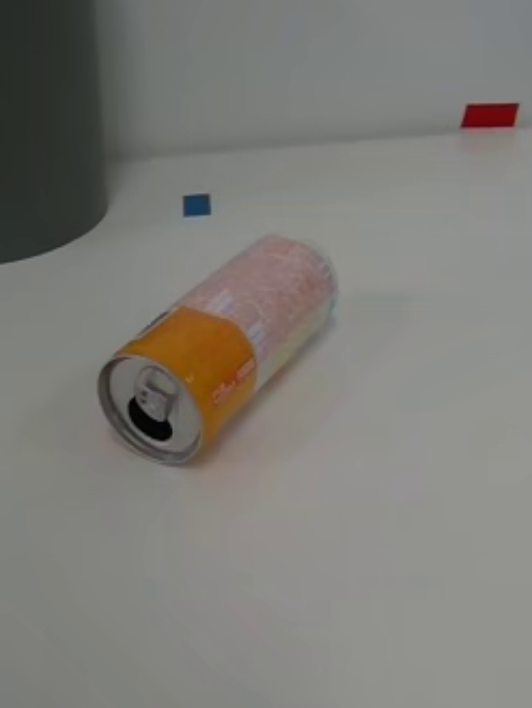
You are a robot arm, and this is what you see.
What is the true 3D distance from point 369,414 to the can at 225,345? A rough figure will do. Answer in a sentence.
Measured point to point, point 369,414 and the can at 225,345 are 76 mm apart.
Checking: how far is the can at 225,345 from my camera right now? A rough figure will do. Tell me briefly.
The depth at the can at 225,345 is 355 mm.
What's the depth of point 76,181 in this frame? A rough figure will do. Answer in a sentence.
Relative to the camera, point 76,181 sits at a depth of 542 mm.
